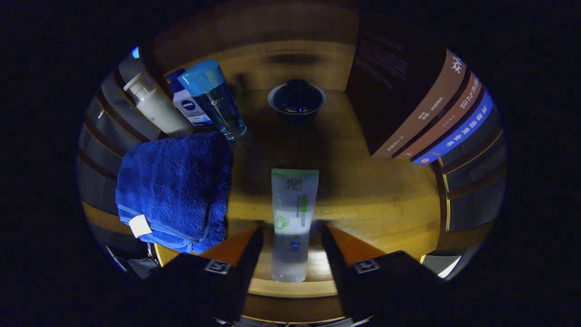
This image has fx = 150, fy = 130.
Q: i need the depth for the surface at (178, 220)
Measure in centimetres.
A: Its depth is about 10.2 cm.
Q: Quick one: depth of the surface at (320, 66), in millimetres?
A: 182 mm, roughly.
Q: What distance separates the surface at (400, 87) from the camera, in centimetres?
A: Approximately 8.7 cm.
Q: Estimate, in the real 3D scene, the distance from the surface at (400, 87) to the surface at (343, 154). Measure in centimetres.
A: 12.3 cm or so.
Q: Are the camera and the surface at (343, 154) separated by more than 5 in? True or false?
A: true
